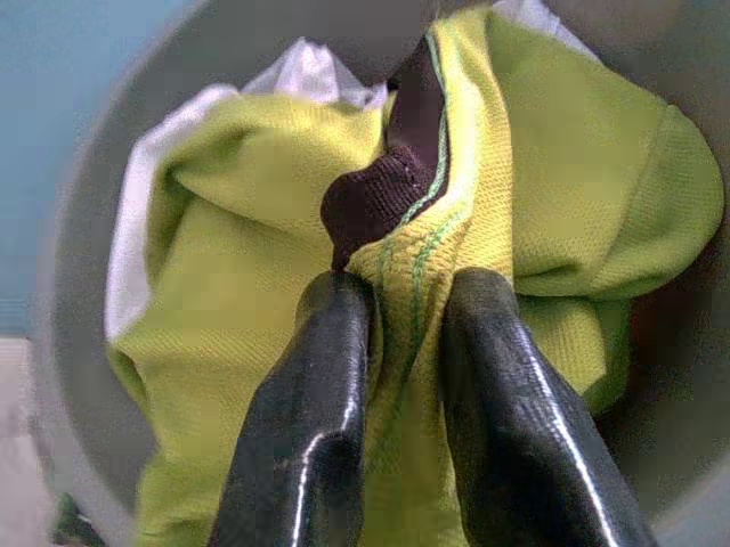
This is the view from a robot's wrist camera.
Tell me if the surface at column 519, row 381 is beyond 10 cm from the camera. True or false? False.
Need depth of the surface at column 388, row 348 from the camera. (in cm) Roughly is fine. 8 cm.
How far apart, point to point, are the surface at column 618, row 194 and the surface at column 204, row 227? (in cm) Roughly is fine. 14 cm.
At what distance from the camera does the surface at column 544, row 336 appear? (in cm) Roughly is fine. 15 cm.
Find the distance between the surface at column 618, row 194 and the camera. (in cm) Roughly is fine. 16 cm.
